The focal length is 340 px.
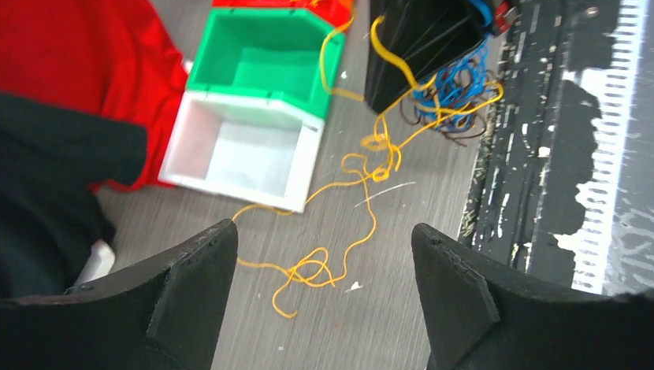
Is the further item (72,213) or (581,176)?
(72,213)

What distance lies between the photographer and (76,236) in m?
0.417

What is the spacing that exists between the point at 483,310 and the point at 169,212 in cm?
50.3

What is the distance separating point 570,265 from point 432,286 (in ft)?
1.059

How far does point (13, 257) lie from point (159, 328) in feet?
1.367

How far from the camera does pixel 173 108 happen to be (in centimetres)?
52.5

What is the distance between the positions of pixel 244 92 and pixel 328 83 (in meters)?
0.106

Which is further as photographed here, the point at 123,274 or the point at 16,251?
the point at 16,251

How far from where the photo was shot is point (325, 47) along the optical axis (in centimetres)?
43.5

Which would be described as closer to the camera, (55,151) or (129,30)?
(55,151)

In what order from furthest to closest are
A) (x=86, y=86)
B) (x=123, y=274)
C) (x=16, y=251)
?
(x=86, y=86) > (x=16, y=251) > (x=123, y=274)

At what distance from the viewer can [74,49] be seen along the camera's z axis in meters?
0.456

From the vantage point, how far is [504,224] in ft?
1.237

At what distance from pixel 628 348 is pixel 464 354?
51 millimetres

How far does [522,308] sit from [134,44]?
584 millimetres

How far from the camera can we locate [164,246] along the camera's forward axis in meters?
0.493

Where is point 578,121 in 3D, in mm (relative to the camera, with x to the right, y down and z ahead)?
(281, -71, 375)

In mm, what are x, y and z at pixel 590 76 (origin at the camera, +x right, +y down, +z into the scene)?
(299, -123, 381)

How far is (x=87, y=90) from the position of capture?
1.624 ft

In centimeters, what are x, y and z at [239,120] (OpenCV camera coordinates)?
(-12.4, -9.1, 48.5)

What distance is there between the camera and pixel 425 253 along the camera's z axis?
0.407 feet

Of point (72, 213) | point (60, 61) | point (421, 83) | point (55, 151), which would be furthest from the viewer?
point (60, 61)

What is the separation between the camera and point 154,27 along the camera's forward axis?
1.552 ft
